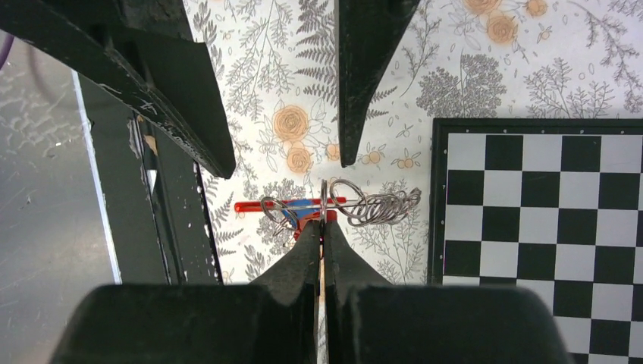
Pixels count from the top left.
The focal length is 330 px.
Operator: How far past the fingertips, in the pointing direction, is the black-and-white chessboard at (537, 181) in centimeters?
Robot: 12.5 centimetres
Operator: left or right of the jaws: the black-and-white chessboard
Robot: right
